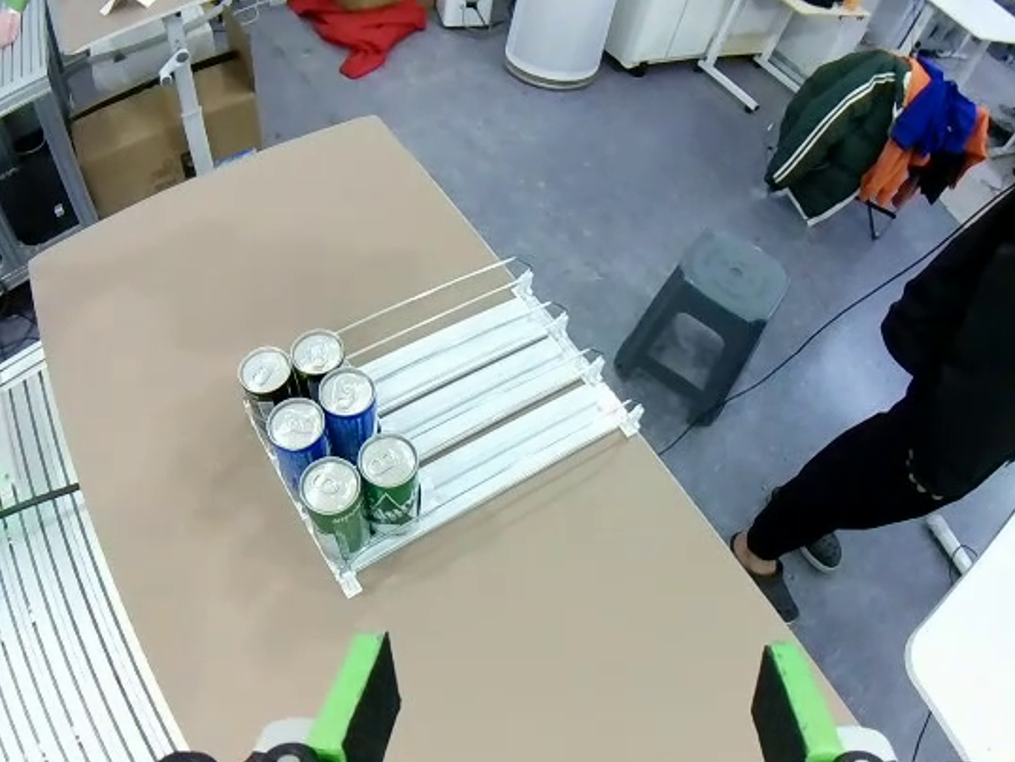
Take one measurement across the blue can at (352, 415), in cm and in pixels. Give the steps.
Real size ~ 4.2 cm
Endpoints: (326, 417), (373, 414)
Size in pixels = sqrt((373 - 326)**2 + (417 - 414)**2) = 47 px
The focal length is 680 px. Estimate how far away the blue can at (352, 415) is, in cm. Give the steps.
Depth = focal length * real size / size in pixels = 680 * 4.2 / 47 = 60.8 cm
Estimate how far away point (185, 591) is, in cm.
61.0
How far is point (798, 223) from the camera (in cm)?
238.6
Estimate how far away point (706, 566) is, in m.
0.728
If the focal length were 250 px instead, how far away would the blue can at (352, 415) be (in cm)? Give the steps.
Depth = focal length * real size / size in pixels = 250 * 4.2 / 47 = 22.3 cm
